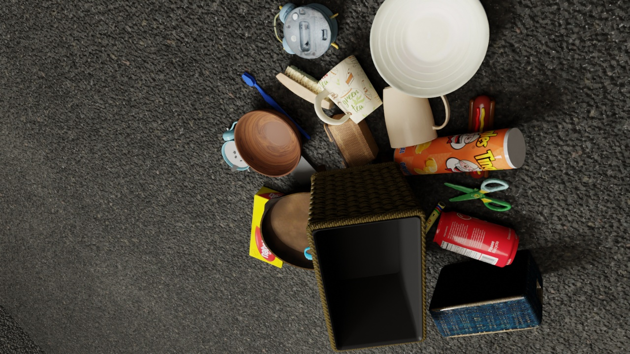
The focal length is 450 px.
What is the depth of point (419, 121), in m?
0.725
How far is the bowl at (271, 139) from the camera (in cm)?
92.5
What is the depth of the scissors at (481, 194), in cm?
82.5
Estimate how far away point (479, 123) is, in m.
0.752
